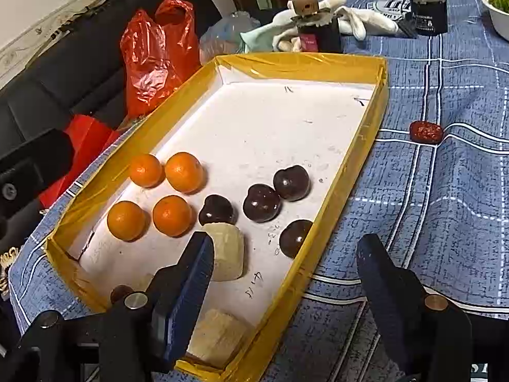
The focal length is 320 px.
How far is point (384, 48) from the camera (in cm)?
40.2
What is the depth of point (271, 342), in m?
0.16
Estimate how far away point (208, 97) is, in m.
0.41
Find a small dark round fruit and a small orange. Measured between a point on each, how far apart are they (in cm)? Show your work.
Small dark round fruit: pixel (292, 183), depth ≈ 24.3 cm
Small orange: pixel (172, 211), depth ≈ 24.3 cm
Offset across the image ≈ 10.0 cm
Depth offset = 24.3 − 24.3 = 0.0 cm
Total distance = √(offset across the image² + depth offset²) = √(10.0² + 0.0²) = 10.0 cm
